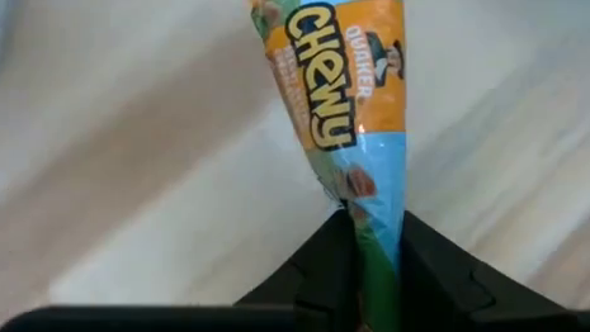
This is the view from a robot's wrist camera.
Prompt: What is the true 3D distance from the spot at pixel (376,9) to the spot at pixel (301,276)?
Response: 5.5 centimetres

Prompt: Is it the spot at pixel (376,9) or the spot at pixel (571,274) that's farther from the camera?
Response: The spot at pixel (571,274)

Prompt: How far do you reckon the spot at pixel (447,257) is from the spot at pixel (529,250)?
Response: 8.0 centimetres

